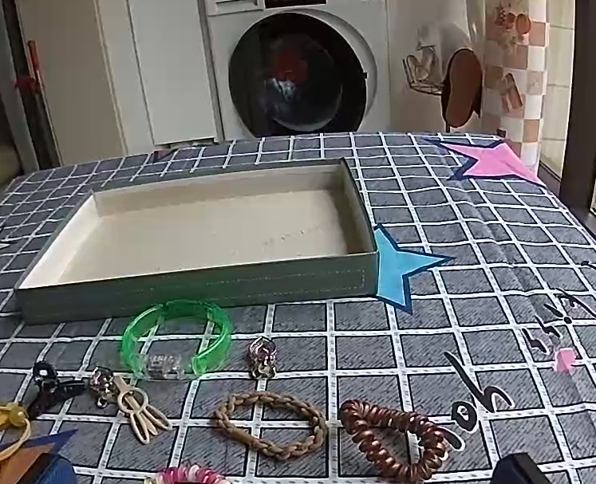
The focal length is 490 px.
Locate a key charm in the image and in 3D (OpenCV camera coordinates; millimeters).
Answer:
(130, 401), at (-103, 96, 278)

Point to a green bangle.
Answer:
(175, 337)

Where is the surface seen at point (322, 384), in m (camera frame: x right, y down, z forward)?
(0.015, 0.084, 0.283)

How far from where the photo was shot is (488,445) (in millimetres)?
232

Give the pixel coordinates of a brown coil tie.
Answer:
(395,441)

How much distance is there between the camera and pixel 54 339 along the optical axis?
1.124 ft

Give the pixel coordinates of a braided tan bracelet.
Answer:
[270,425]

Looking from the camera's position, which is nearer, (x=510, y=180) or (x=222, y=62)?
(x=510, y=180)

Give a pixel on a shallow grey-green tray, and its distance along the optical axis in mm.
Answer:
(206,281), 348 mm

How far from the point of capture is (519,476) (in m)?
0.085

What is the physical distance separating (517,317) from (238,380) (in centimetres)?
19.9

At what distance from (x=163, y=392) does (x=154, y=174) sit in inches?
16.83

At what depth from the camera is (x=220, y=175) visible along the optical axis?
0.528 m

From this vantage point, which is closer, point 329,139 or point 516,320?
point 516,320

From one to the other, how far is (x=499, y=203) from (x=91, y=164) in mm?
588

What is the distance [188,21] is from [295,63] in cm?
40.0

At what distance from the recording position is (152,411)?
27.0cm

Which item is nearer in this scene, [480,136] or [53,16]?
[480,136]

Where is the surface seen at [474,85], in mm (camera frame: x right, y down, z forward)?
(503, -464, 1307)

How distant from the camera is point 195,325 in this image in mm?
344

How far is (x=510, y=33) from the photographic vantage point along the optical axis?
3.500 feet

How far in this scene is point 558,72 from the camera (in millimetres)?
1213
